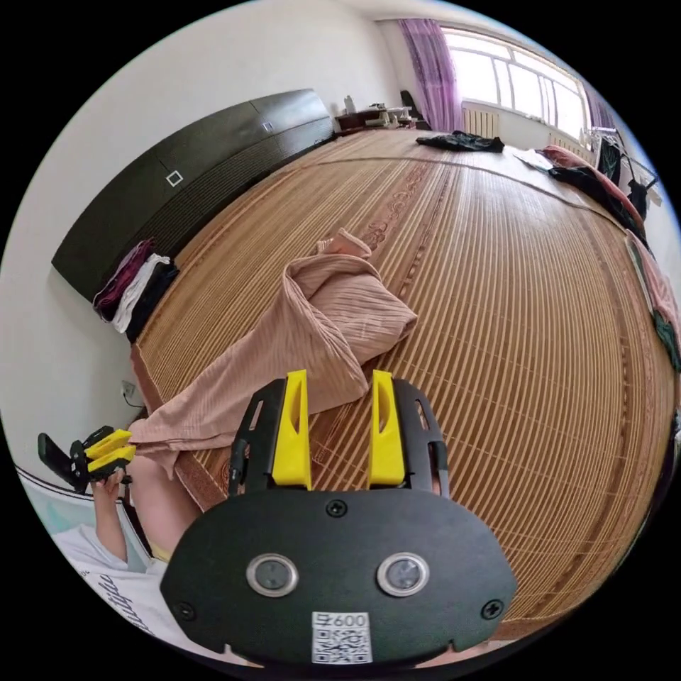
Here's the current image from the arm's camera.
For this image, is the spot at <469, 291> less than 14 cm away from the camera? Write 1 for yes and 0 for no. 0
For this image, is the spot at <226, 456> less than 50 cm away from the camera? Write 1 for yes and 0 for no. 1
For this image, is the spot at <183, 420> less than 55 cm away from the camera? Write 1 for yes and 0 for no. 1
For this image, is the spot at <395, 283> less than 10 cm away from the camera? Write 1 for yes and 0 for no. 0
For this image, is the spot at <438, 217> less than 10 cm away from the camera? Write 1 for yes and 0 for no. 0
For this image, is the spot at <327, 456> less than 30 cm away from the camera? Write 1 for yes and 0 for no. 1
